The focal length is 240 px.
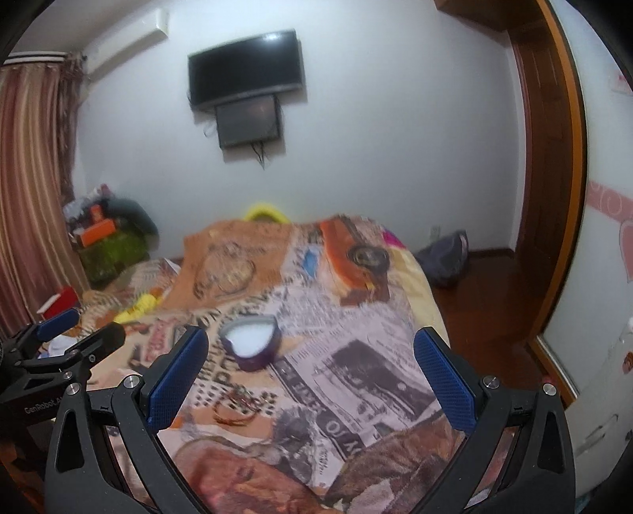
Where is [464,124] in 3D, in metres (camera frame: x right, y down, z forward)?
(1.092, -0.960, 1.253)

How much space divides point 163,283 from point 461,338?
1.53 meters

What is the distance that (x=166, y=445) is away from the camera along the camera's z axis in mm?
190

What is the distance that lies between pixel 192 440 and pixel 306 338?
246 mm

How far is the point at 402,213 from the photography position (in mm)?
1585

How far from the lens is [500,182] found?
55.35 inches

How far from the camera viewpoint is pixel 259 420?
0.820 feet

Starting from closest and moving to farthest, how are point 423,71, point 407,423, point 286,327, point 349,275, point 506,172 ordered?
1. point 407,423
2. point 286,327
3. point 349,275
4. point 423,71
5. point 506,172

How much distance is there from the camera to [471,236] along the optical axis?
64.55 inches

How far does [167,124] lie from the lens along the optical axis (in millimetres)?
1313

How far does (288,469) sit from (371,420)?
0.356ft

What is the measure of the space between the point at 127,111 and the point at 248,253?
5.638ft

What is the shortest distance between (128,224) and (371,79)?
193.4 centimetres

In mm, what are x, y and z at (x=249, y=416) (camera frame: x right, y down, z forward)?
(-74, 193, 255)

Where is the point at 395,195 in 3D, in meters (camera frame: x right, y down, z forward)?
(0.581, -0.444, 1.529)

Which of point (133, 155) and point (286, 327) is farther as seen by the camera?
point (133, 155)

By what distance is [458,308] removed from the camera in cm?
125.7

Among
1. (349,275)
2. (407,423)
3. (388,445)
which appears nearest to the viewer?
(388,445)

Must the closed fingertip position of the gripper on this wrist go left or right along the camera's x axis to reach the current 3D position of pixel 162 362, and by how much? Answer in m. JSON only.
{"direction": "left", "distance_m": 0.061}

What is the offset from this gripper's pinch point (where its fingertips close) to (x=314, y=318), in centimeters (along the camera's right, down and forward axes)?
(1.0, 6.6, 30.3)

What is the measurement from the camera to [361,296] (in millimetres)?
643

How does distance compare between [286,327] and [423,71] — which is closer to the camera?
[286,327]

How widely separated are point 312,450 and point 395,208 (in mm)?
1600

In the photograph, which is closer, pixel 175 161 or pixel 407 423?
pixel 407 423

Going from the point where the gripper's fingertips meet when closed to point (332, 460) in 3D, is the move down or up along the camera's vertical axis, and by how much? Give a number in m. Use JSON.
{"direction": "down", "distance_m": 0.164}

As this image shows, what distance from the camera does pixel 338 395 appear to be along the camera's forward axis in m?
0.27

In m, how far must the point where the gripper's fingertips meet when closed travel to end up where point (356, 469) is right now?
0.19
